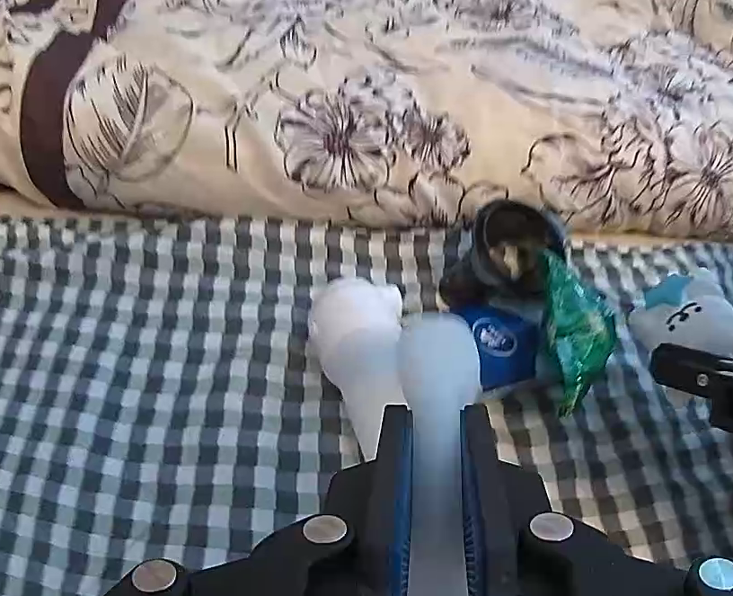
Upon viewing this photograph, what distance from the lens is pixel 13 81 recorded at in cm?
29.7

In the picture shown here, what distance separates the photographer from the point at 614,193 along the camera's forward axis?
352 mm

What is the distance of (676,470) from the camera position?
0.795 ft

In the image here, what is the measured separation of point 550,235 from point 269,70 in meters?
0.213

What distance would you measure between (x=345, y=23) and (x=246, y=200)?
180 millimetres

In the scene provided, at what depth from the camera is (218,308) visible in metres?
0.304

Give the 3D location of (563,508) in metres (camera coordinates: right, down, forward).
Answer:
(0.089, 0.098, 0.231)

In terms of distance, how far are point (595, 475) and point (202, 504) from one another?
183 millimetres

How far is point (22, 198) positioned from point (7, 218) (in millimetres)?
30

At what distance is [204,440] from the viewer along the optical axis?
0.246 m

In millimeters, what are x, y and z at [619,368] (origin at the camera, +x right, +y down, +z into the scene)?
(143, 41, 290)

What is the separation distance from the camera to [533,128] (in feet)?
1.108

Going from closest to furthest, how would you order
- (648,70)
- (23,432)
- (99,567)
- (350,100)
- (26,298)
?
(99,567) < (23,432) < (26,298) < (350,100) < (648,70)

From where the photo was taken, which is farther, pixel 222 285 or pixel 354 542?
pixel 222 285

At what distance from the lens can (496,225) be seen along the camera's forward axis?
0.306 metres

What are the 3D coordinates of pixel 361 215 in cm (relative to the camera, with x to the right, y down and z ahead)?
(-0.3, -5.1, 34.0)

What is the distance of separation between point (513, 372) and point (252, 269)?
16.0 centimetres

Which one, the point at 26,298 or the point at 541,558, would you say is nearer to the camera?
the point at 541,558

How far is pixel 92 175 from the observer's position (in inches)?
12.59

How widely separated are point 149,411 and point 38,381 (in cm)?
7.0

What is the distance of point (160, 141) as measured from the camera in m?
0.312

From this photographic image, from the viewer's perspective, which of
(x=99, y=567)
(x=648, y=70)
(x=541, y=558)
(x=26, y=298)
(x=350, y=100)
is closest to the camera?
(x=541, y=558)
